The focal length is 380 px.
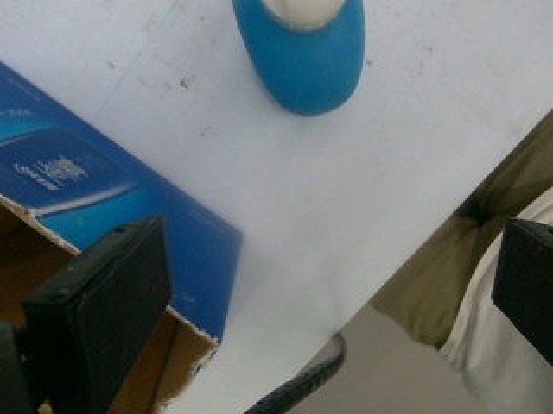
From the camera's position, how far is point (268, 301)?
37.5cm

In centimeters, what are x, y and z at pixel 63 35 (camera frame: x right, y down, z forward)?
(-17.1, -13.8, 30.8)

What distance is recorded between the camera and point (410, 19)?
31.7 cm

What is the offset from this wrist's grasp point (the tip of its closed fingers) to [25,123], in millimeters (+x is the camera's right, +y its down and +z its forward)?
(-175, -61, 133)

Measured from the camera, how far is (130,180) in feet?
0.925

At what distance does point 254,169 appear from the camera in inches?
13.45

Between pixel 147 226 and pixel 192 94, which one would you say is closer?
pixel 147 226

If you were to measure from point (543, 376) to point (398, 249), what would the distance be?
0.689 ft

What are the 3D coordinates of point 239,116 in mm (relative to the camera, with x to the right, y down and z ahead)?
(-32, -79, 330)

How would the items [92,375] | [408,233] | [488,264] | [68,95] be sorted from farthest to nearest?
[488,264], [408,233], [68,95], [92,375]

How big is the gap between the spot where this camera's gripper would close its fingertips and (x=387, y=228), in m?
0.266

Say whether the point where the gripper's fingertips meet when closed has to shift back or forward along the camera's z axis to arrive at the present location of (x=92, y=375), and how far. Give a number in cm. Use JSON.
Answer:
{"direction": "back", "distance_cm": 4.8}

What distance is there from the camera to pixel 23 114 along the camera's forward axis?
255 mm

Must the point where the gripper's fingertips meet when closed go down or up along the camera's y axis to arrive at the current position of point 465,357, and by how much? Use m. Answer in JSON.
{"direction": "down", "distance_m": 0.182}

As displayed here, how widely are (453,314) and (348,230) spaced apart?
22.5cm

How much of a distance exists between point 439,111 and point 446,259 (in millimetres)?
226

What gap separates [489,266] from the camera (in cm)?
44.2

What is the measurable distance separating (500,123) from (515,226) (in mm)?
312

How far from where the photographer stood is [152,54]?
31.5 cm

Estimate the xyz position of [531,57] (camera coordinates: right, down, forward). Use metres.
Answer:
(0.234, -0.137, 0.332)

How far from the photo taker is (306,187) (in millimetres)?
348

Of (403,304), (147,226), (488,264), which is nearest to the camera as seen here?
(147,226)

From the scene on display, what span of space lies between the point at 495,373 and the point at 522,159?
263 mm

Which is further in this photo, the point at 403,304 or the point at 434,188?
the point at 403,304

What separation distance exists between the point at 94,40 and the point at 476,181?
1.184 ft

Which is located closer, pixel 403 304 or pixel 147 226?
pixel 147 226

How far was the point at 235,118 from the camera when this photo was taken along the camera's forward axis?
1.083 ft
